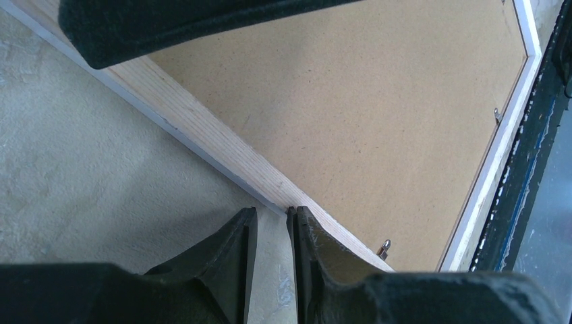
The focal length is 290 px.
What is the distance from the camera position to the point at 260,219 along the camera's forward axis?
160mm

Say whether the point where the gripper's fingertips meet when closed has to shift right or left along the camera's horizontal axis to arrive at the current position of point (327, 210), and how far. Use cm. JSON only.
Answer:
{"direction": "right", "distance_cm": 3.1}

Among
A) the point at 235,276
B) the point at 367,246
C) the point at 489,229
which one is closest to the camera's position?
the point at 235,276

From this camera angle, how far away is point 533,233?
1.421ft

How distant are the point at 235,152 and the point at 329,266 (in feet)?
0.256

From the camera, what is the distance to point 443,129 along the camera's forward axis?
248 mm

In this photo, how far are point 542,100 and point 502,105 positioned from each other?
0.159 metres

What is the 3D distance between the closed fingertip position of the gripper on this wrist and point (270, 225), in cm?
2.0

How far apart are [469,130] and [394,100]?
4.87 inches

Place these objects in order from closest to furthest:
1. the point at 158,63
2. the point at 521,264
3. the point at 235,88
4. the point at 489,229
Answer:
the point at 158,63, the point at 235,88, the point at 489,229, the point at 521,264

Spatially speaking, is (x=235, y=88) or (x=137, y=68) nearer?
(x=137, y=68)

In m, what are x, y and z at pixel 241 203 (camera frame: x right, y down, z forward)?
(-0.026, 0.020, 0.152)

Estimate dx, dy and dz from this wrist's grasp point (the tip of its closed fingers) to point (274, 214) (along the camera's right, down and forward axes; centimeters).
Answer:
(-0.2, 0.4, 1.8)

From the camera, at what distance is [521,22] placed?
315mm

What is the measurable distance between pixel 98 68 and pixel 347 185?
0.148 m

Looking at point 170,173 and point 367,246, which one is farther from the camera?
point 367,246

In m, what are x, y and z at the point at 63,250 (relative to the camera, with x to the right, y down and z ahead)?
(-0.087, 0.033, 0.110)

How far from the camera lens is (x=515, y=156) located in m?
0.376

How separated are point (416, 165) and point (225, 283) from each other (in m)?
0.196

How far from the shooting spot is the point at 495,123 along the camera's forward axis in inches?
12.22

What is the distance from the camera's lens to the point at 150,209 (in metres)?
0.127

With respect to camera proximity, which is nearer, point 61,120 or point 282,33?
point 61,120

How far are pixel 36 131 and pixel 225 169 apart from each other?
0.229 ft

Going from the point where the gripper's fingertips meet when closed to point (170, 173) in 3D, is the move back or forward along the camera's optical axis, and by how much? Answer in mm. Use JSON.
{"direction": "back", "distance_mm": 18}

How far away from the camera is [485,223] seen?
0.348 m

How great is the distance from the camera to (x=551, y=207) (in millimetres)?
473

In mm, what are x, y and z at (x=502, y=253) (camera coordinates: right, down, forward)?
(276, 115, 373)
